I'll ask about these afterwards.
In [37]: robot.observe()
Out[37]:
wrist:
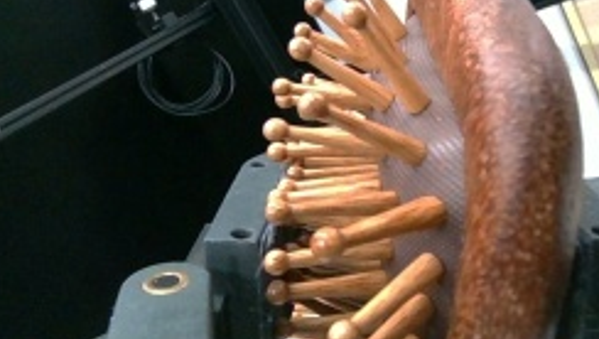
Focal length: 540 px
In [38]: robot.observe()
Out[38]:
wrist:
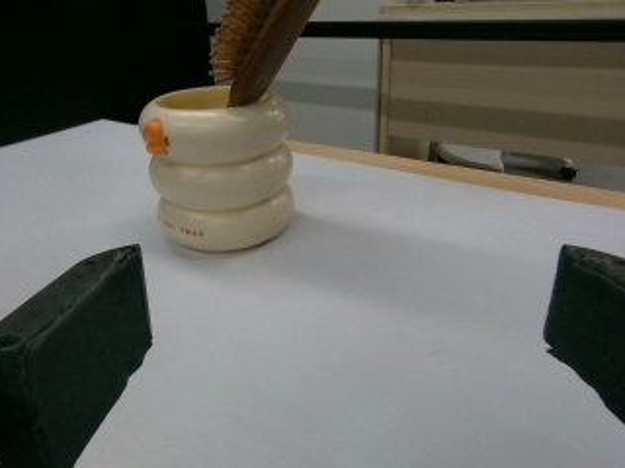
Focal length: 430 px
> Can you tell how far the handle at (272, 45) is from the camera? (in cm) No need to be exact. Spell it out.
twenty-four centimetres
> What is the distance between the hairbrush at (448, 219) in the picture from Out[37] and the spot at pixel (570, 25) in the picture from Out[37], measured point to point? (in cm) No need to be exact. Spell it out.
one hundred forty-one centimetres
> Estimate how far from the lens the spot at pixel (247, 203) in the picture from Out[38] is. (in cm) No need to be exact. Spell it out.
twenty-nine centimetres
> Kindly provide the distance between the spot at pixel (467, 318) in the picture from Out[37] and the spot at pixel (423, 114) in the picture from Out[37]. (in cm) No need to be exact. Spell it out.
three centimetres
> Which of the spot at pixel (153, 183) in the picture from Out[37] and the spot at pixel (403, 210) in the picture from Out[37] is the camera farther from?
the spot at pixel (153, 183) in the picture from Out[37]
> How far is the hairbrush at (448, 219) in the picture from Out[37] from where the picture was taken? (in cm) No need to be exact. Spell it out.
eight centimetres
